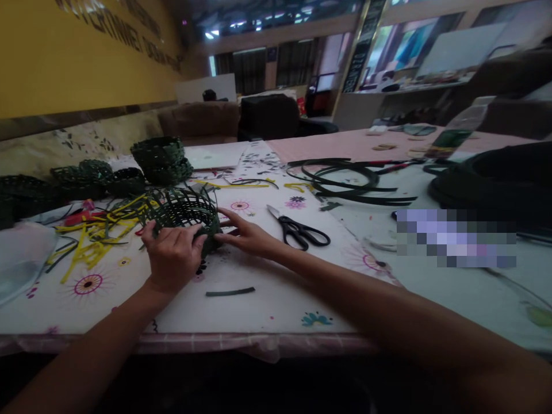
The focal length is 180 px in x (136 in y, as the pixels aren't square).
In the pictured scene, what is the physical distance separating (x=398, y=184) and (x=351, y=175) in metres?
0.124

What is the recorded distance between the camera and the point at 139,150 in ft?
1.615

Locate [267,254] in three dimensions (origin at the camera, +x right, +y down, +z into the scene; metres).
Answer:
(-0.015, 0.102, 0.299)

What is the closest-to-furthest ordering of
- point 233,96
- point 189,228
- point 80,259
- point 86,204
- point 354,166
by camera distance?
point 189,228, point 80,259, point 86,204, point 354,166, point 233,96

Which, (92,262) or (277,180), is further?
(277,180)

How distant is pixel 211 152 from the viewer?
37.57 inches

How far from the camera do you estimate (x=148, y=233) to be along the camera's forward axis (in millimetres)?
228

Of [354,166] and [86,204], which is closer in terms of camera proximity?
[86,204]

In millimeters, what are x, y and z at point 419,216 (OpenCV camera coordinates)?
(283, 28, 505)

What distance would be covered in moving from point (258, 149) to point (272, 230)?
0.751 metres

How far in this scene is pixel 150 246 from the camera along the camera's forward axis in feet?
0.726

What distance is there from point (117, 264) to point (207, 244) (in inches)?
8.71

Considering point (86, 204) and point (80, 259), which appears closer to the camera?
point (80, 259)

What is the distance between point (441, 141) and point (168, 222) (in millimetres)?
918

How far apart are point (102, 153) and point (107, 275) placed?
1.054 m

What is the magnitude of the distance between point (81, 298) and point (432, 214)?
0.735 metres

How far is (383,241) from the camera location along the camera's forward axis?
0.450 m

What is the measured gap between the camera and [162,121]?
1.430 metres

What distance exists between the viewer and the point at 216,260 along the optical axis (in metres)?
0.348

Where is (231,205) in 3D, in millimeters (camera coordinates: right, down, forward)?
(-129, -5, 517)

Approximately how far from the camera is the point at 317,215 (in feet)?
1.654

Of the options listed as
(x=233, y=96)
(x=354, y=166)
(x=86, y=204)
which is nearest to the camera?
(x=86, y=204)

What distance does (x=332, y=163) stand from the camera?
0.814 meters
